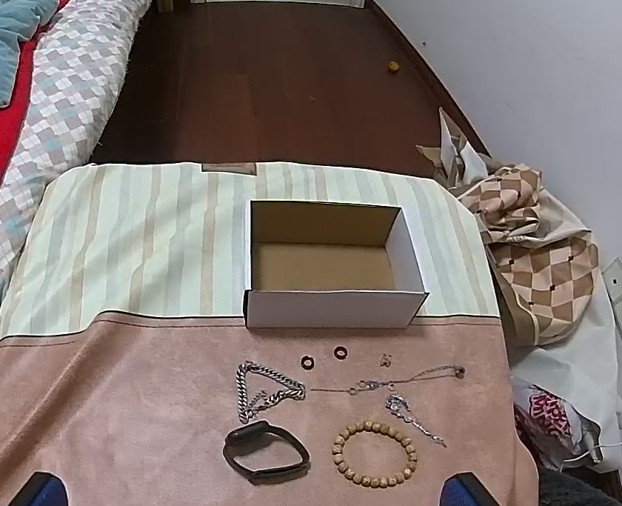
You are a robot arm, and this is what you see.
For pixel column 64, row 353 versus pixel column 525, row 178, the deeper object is pixel column 525, row 178.
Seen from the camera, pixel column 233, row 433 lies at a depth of 39.1 centimetres.
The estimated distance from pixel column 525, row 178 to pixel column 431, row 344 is 63.4 centimetres.
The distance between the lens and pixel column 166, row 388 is 41.1 centimetres.
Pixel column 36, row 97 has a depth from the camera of 66.1 centimetres.
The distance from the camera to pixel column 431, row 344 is 49.0 centimetres.
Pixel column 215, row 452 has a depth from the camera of 38.1 centimetres.
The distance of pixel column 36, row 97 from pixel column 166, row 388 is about 59.0 centimetres.
